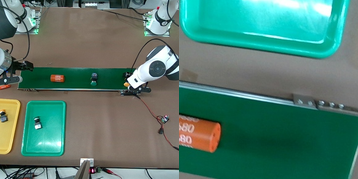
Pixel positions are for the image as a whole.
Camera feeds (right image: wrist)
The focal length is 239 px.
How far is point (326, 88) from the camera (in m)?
0.405
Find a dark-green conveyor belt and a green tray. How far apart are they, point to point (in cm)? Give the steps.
Dark-green conveyor belt: at (279, 144), depth ≈ 37.0 cm
Green tray: at (255, 21), depth ≈ 38.3 cm
Offset in the image plane ≈ 20.1 cm
Depth offset = 38.3 − 37.0 = 1.3 cm
Total distance = √(offset in the image plane² + depth offset²) = √(20.1² + 1.3²) = 20.1 cm
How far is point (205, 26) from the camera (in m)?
0.394
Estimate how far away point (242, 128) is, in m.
0.369
